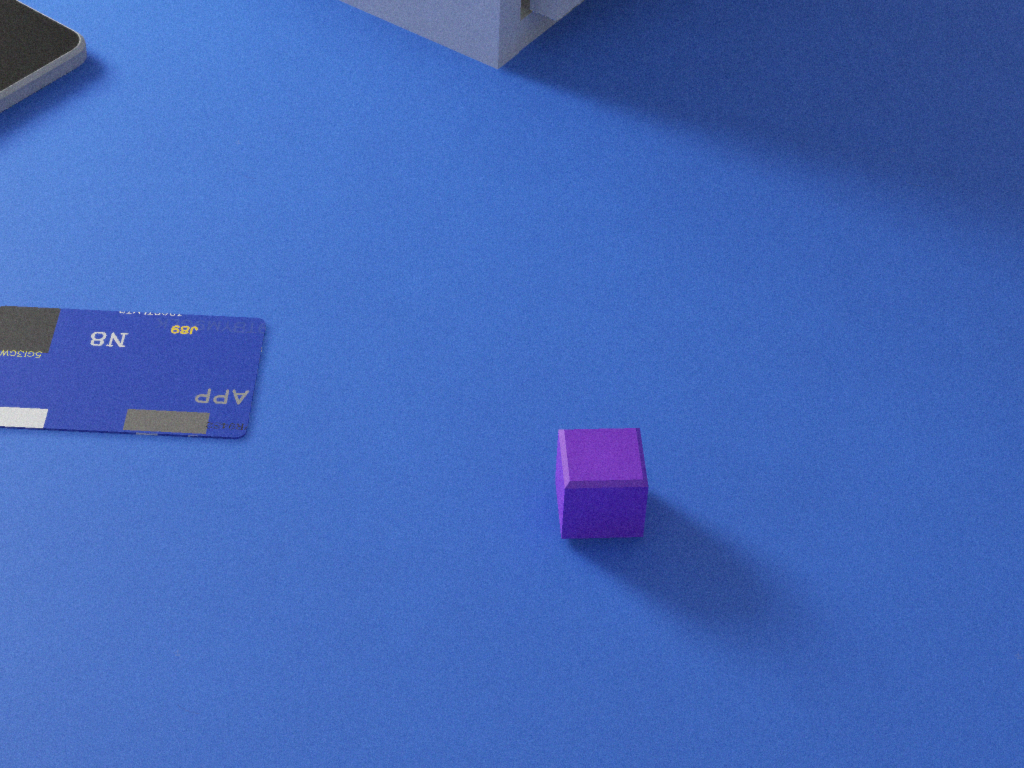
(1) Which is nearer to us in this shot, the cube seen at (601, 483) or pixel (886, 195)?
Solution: the cube seen at (601, 483)
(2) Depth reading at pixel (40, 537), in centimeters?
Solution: 61 cm
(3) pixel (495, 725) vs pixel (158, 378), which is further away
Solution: pixel (158, 378)
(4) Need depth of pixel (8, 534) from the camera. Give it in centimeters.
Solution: 61 cm
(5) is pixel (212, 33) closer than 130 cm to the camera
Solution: yes
